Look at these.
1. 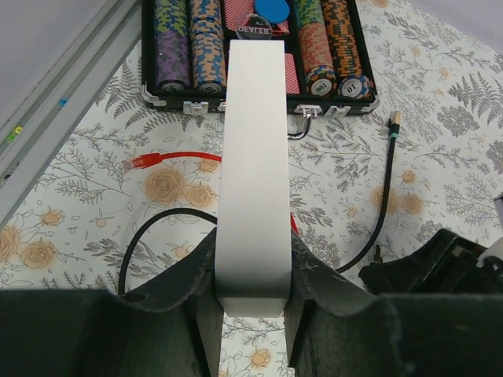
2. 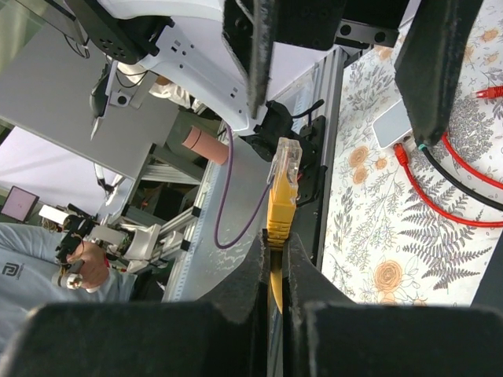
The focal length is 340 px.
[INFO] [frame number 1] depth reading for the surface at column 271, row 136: 4.7 inches
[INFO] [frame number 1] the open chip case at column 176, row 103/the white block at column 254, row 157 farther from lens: The open chip case
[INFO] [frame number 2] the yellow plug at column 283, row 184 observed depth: 4.8 inches
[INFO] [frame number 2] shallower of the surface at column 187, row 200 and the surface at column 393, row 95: The surface at column 393, row 95
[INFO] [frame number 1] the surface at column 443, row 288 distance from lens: 11.3 inches
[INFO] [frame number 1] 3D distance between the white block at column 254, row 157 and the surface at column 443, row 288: 10.2 inches
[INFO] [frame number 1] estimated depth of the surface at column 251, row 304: 4.2 inches
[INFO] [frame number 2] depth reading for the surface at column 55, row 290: 42.0 inches
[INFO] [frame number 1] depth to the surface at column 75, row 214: 14.0 inches
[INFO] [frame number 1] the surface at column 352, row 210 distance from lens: 16.7 inches
